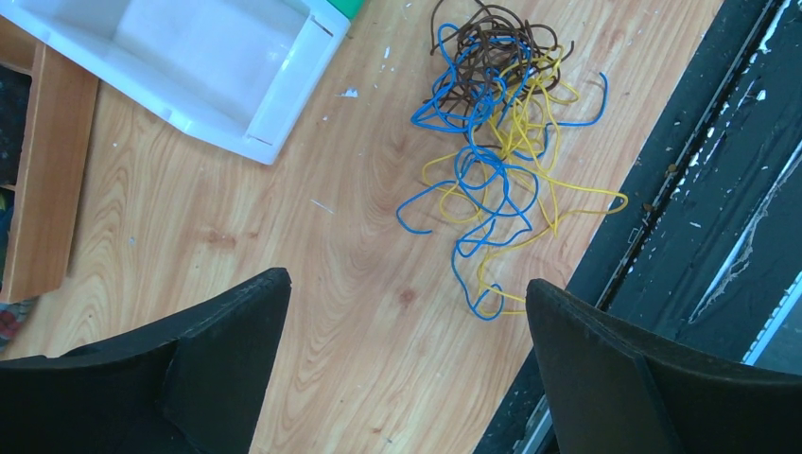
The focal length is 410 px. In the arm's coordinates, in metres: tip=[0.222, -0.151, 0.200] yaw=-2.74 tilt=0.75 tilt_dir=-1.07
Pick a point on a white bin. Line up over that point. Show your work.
White bin: pixel (218, 61)
Spot straight below the gripper: (430, 224)
Gap right in the image ≈ -0.172 m
Gap up in the image ≈ 0.128 m
Image right, in the arm's axes = (cos(yaw), sin(yaw)) = (cos(-2.74), sin(-2.74)) = (-0.920, -0.391)
Image up, in the arm's axes = (-sin(yaw), cos(yaw)) = (0.391, -0.920)
Move = gap right × image right + gap up × image up = -0.172 × (-0.920, -0.391) + 0.128 × (0.391, -0.920) = (0.208, -0.051) m
Goal = tip + move = (0.222, -0.151) + (0.208, -0.051) = (0.430, -0.202) m
Distance to move = √(0.208² + (-0.051)²) = 0.214 m
Lined up before moving (within 0.02 m)? 0.214 ≥ 0.02, so no
